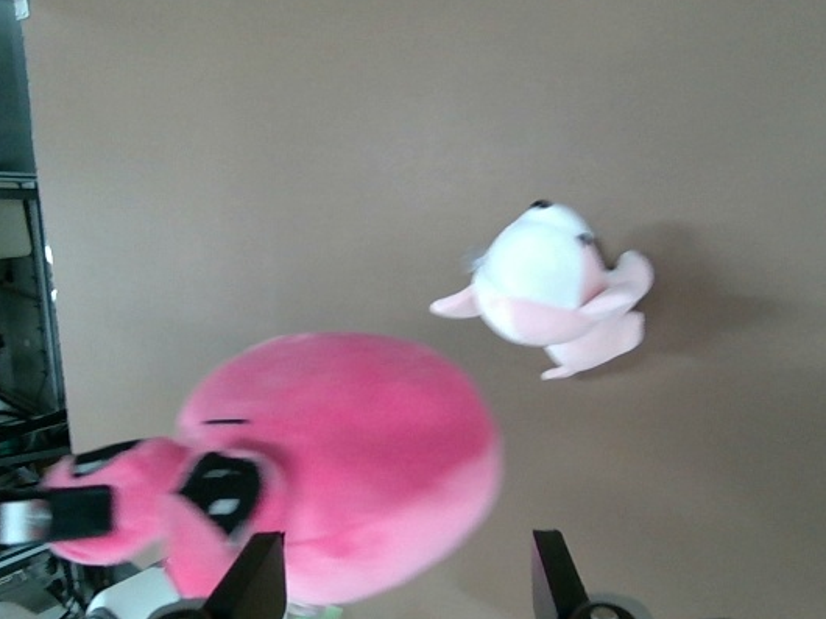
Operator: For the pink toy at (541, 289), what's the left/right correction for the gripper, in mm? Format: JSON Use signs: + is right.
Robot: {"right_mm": 84}
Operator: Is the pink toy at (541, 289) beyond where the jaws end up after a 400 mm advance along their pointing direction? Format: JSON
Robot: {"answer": false}
